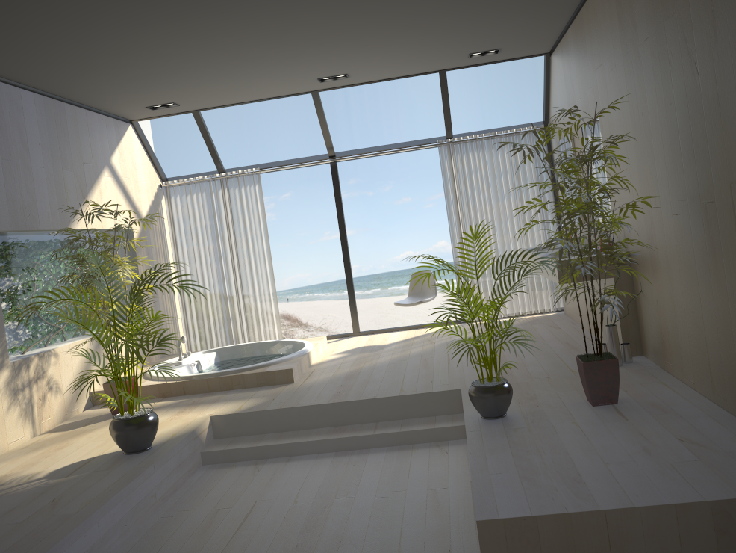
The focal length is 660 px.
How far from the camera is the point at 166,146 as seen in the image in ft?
53.7

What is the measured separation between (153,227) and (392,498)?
4939 mm

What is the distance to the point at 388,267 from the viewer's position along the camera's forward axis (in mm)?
17973

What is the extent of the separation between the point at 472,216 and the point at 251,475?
4.14 m

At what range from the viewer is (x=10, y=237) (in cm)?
507

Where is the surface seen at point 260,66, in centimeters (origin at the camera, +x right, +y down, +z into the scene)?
(-95, -185, 575)

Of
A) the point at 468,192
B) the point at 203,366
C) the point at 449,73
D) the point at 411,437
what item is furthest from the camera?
the point at 449,73

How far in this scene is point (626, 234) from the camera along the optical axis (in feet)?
15.9

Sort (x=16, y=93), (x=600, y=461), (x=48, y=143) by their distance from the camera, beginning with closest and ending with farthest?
1. (x=600, y=461)
2. (x=16, y=93)
3. (x=48, y=143)

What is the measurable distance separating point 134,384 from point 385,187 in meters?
14.1

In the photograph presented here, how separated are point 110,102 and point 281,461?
3895 mm

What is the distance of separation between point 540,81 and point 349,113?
507 cm

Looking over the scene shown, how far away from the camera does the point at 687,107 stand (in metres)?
3.38

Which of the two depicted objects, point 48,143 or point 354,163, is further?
point 354,163

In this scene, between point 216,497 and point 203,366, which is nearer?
point 216,497

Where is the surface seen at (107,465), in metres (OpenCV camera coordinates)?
(-1.57, 1.13, 4.05)

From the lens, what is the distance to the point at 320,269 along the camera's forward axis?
17.9m

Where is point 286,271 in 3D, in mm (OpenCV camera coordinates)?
(-2185, -136, 17693)

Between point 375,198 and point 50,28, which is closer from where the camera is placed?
point 50,28

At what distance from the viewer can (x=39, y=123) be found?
552 cm

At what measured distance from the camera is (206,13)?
429 centimetres

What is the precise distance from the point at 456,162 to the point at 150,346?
3889 millimetres

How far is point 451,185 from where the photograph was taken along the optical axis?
24.5ft
